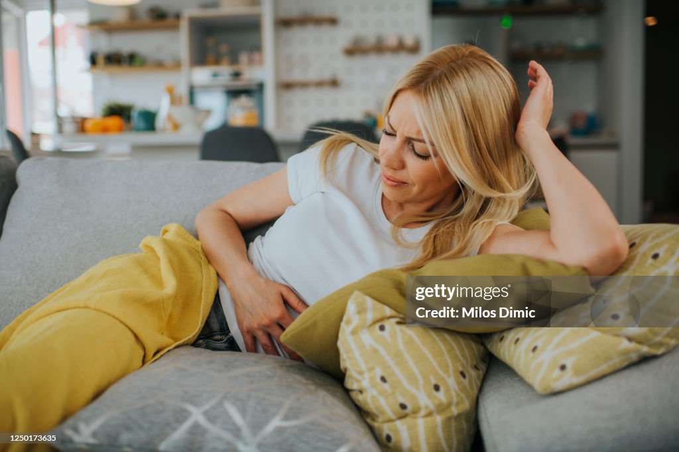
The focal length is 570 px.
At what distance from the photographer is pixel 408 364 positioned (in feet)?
2.76

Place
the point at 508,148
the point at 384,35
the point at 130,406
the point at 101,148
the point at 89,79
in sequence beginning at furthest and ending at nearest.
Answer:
the point at 89,79, the point at 384,35, the point at 101,148, the point at 508,148, the point at 130,406

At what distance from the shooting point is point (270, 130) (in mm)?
3773

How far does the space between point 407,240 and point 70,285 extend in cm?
66

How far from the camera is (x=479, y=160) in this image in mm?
1104

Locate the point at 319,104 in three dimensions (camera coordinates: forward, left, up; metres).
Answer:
(6.23, 0.22, 1.34)

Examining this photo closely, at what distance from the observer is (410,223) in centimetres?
120

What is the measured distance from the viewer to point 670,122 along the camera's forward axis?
6.92m

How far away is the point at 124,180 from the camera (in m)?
1.50

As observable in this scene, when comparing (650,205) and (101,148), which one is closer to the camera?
(101,148)

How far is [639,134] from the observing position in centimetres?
489

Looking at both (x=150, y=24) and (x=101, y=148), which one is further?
(x=150, y=24)

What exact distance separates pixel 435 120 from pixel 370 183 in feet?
0.81

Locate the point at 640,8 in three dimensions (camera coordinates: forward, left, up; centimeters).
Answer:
(480, -255, 185)

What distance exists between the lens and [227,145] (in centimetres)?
282

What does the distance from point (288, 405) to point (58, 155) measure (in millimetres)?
3860

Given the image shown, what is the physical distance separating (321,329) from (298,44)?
5.65 m

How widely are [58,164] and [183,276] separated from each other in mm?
628

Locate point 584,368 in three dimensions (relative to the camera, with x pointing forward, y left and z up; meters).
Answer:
(0.79, -0.34, -0.20)

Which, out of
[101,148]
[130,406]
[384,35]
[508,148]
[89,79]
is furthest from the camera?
[89,79]

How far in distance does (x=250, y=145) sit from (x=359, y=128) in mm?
936

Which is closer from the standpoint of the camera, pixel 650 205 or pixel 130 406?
pixel 130 406

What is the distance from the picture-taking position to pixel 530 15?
18.6 ft
